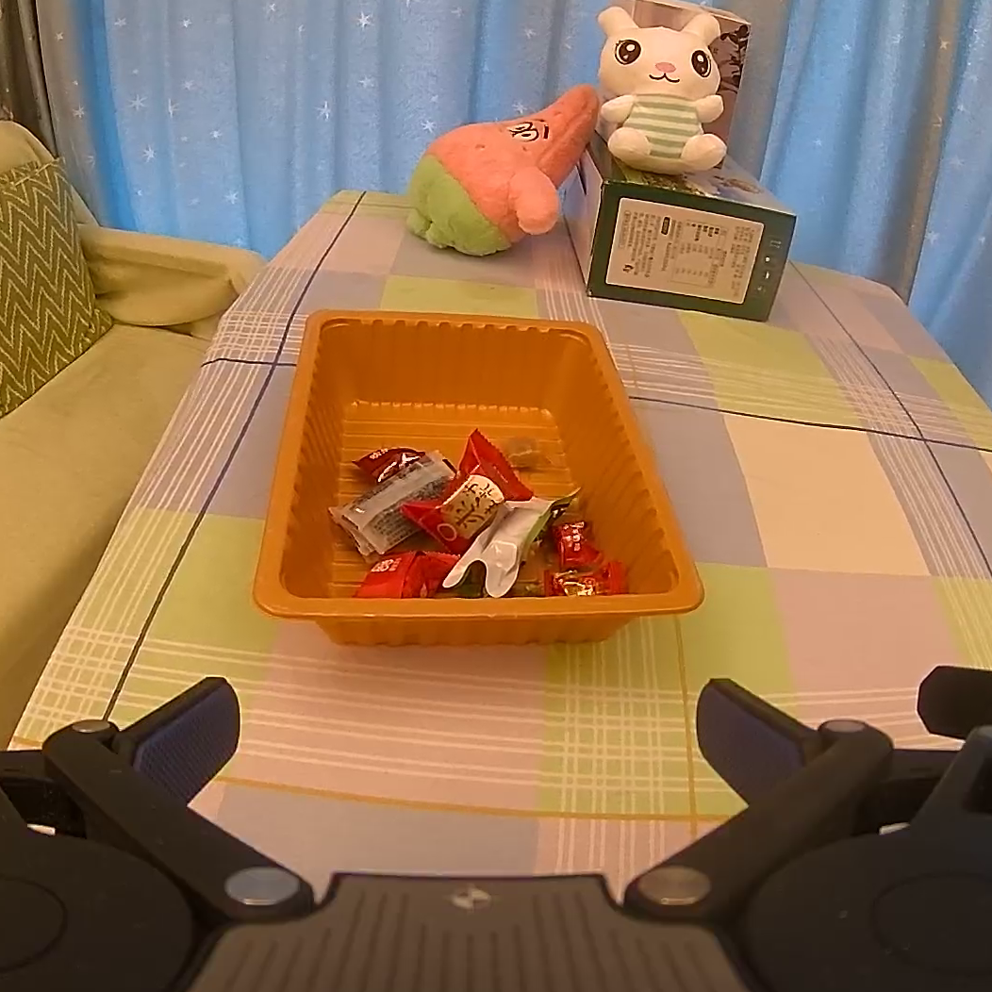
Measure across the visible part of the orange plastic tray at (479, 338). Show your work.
True span ≈ 21.5 cm
Edges: (274, 475), (664, 486)
Apparent span = √((664 − 274)² + (486 − 475)²) = 390 px
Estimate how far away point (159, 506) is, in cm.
42.9
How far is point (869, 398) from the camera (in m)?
0.609
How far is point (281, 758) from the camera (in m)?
0.319
